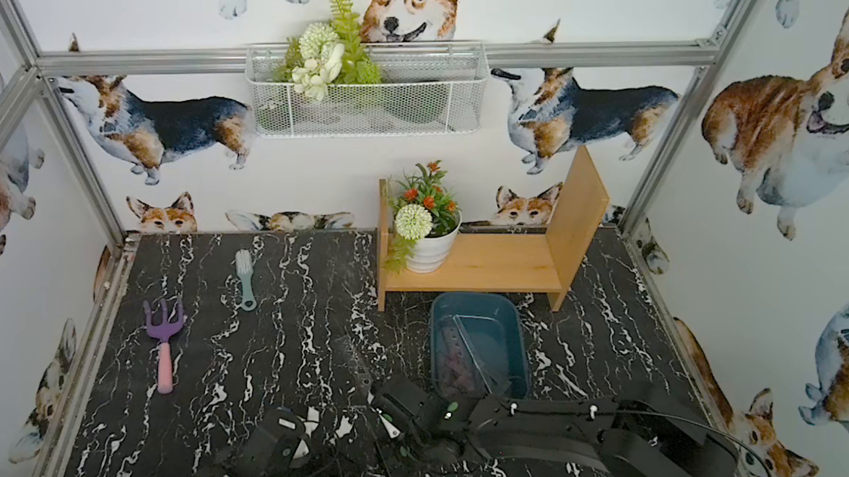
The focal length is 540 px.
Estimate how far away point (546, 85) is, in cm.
101.9
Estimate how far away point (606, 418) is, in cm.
51.2
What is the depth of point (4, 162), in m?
0.866
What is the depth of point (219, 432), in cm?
93.6
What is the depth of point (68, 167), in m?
1.076
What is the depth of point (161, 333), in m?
1.061
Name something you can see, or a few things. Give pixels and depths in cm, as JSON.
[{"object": "smoky large triangle ruler", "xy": [466, 372], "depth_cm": 99.8}, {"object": "pink straight stencil ruler", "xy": [460, 374], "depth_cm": 99.8}, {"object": "teal plastic storage box", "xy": [479, 340], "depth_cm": 105.6}, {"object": "purple pink garden rake", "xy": [165, 372], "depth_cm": 99.6}, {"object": "potted flower white pot", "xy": [425, 220], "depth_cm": 93.4}, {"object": "teal cleaning brush", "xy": [243, 255], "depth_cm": 118.1}]
